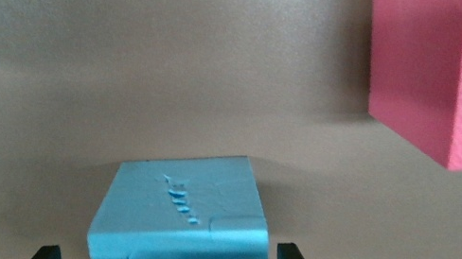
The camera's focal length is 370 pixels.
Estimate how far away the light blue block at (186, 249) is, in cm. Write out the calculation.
Physical size ≈ 5.8 cm
Endpoints: (90, 251), (267, 249)
Apparent size = √((267 - 90)² + (251 - 249)²) = 177 px
Depth = focal length · physical size / apparent size = 370 · 5.8 / 177 = 12.1 cm
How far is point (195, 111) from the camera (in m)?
0.169
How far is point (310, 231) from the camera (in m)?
0.188
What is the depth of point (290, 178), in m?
0.179
